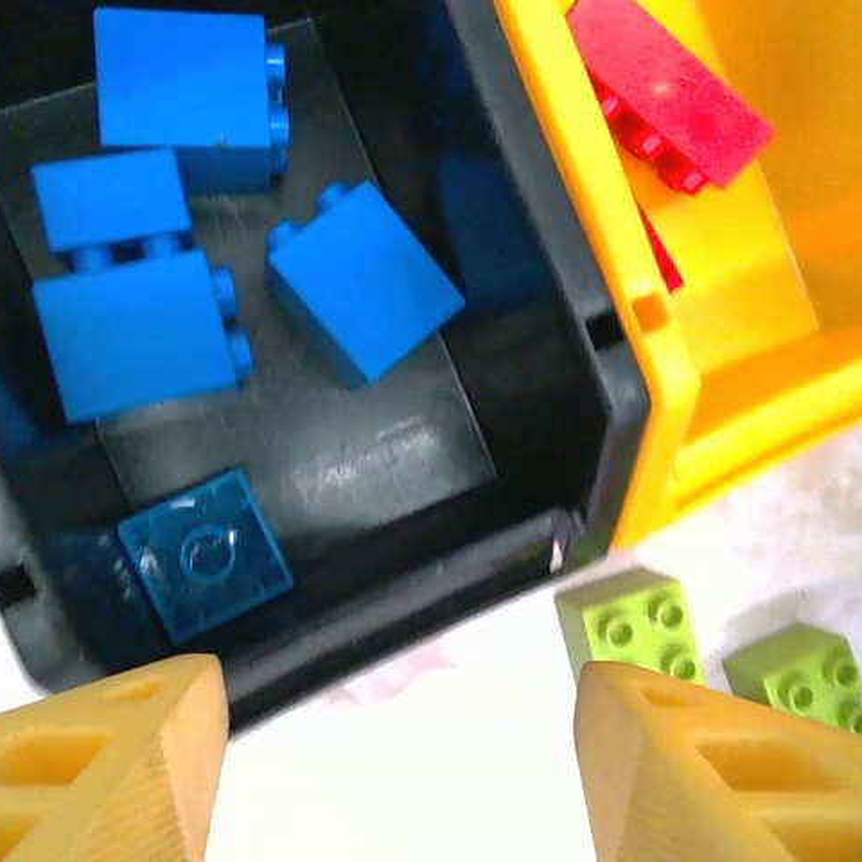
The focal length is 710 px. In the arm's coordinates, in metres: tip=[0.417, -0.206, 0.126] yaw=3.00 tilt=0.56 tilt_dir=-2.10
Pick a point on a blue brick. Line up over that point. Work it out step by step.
Blue brick: pixel (202, 548)
Going straight down, the gripper lands at: (331, 607)
Error right in the image ≈ -0.029 m
Error up in the image ≈ 0.012 m
Image right, in the arm's axes = (cos(yaw), sin(yaw)) = (cos(3.00), sin(3.00)) = (-0.990, 0.141)
Image up, in the arm's axes = (-sin(yaw), cos(yaw)) = (-0.141, -0.990)
Move = error right × image right + error up × image up = -0.029 × (-0.990, 0.141) + 0.012 × (-0.141, -0.990) = (0.027, -0.016) m
Target = tip + move = (0.417, -0.206) + (0.027, -0.016) = (0.444, -0.222) m
Length of the move = √(0.027² + (-0.016)²) = 0.031 m
Already lined up (within 0.02 m)? 0.031 ≥ 0.02, so no
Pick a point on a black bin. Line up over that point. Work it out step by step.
Black bin: pixel (426, 494)
Going straight down, the gripper lands at: (331, 607)
Error right in the image ≈ 0.033 m
Error up in the image ≈ 0.025 m
Image right, in the arm's axes = (cos(yaw), sin(yaw)) = (cos(3.00), sin(3.00)) = (-0.990, 0.141)
Image up, in the arm's axes = (-sin(yaw), cos(yaw)) = (-0.141, -0.990)
Move = error right × image right + error up × image up = 0.033 × (-0.990, 0.141) + 0.025 × (-0.141, -0.990) = (-0.036, -0.020) m
Target = tip + move = (0.417, -0.206) + (-0.036, -0.020) = (0.381, -0.226) m
Length of the move = √((-0.036)² + (-0.020)²) = 0.041 m
Already lined up (within 0.02 m)? 0.041 ≥ 0.02, so no
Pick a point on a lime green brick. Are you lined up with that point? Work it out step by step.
Lime green brick: pixel (629, 618)
Going straight down, the gripper lands at: (331, 607)
Error right in the image ≈ 0.085 m
Error up in the image ≈ -0.008 m
Image right, in the arm's axes = (cos(yaw), sin(yaw)) = (cos(3.00), sin(3.00)) = (-0.990, 0.141)
Image up, in the arm's axes = (-sin(yaw), cos(yaw)) = (-0.141, -0.990)
Move = error right × image right + error up × image up = 0.085 × (-0.990, 0.141) + (-0.008) × (-0.141, -0.990) = (-0.083, 0.020) m
Target = tip + move = (0.417, -0.206) + (-0.083, 0.020) = (0.334, -0.186) m
Length of the move = √((-0.083)² + 0.020²) = 0.085 m
Lined up (within 0.02 m)? 0.085 ≥ 0.02, so no
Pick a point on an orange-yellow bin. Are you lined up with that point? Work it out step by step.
Orange-yellow bin: pixel (828, 306)
Going straight down, the gripper lands at: (331, 607)
Error right in the image ≈ 0.162 m
Error up in the image ≈ 0.086 m
Image right, in the arm's axes = (cos(yaw), sin(yaw)) = (cos(3.00), sin(3.00)) = (-0.990, 0.141)
Image up, in the arm's axes = (-sin(yaw), cos(yaw)) = (-0.141, -0.990)
Move = error right × image right + error up × image up = 0.162 × (-0.990, 0.141) + 0.086 × (-0.141, -0.990) = (-0.173, -0.062) m
Target = tip + move = (0.417, -0.206) + (-0.173, -0.062) = (0.244, -0.268) m
Length of the move = √((-0.173)² + (-0.062)²) = 0.184 m
Lined up (within 0.02 m)? 0.184 ≥ 0.02, so no
